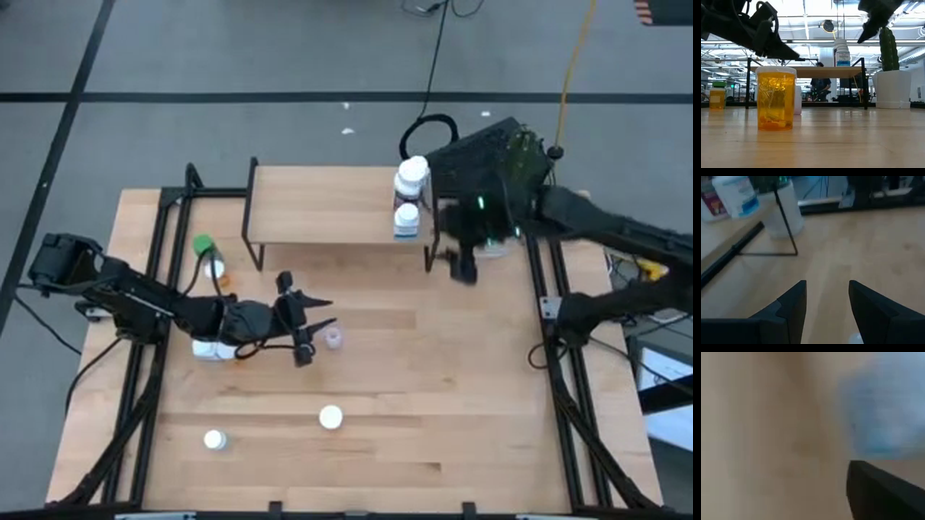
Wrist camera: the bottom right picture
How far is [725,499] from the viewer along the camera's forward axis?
31.8cm

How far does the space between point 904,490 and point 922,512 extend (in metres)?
0.012

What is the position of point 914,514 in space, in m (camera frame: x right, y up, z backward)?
(0.019, -0.015, -0.080)

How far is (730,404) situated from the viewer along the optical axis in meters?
0.345

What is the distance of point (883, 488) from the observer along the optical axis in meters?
0.091

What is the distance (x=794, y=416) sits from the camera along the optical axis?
1.176 feet

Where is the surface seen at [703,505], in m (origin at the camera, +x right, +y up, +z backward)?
(-0.094, -0.061, -0.311)

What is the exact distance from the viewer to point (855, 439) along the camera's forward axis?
0.366 m

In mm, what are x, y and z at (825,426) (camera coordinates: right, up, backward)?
(10, 10, -363)

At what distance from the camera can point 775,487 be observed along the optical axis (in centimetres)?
33.3

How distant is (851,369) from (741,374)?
4.44 inches

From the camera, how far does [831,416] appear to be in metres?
0.368

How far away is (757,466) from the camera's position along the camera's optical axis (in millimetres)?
334

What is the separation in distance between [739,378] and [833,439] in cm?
10.8

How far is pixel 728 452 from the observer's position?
33.1 cm
